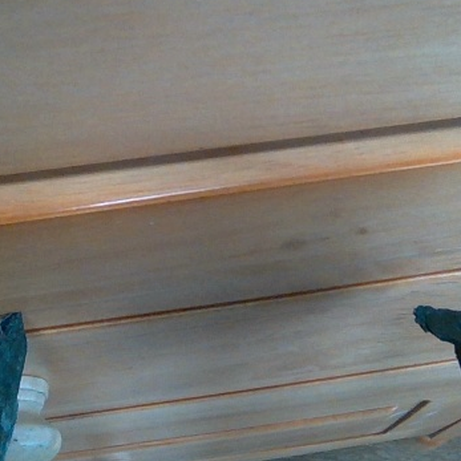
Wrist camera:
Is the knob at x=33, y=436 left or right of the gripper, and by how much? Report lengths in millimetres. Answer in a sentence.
In the left-right direction, the knob at x=33, y=436 is displaced from the claw by 41 millimeters left.

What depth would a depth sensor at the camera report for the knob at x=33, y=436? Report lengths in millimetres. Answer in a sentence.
The range from the camera to the knob at x=33, y=436 is 116 millimeters.

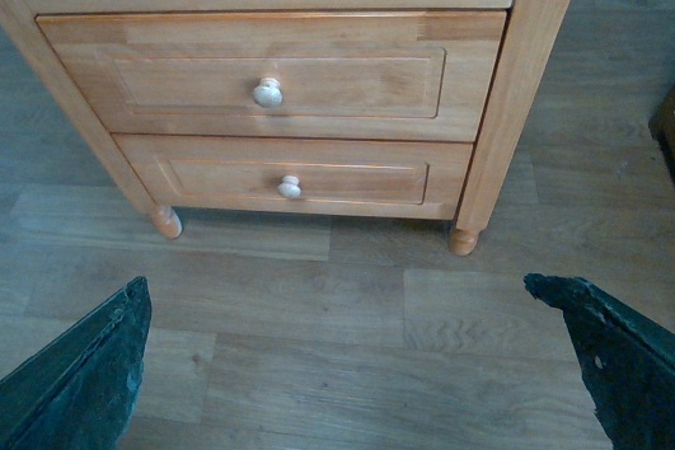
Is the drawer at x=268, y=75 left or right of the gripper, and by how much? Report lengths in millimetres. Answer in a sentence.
In the left-right direction, the drawer at x=268, y=75 is displaced from the claw by 40 millimeters left.

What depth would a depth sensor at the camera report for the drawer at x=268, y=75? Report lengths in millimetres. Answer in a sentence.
The range from the camera to the drawer at x=268, y=75 is 423 millimeters.

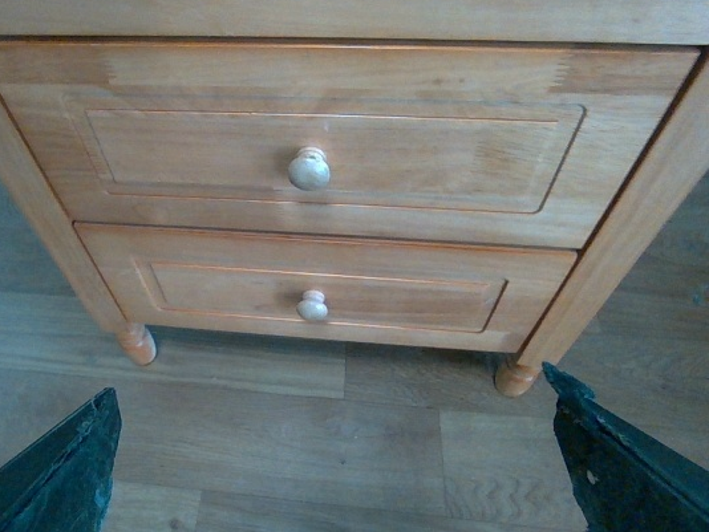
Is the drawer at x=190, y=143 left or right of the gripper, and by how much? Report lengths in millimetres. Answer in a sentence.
In the left-right direction, the drawer at x=190, y=143 is displaced from the claw by 67 millimeters left.

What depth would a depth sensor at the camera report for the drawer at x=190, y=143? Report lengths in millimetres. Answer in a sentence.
The range from the camera to the drawer at x=190, y=143 is 324 millimeters.

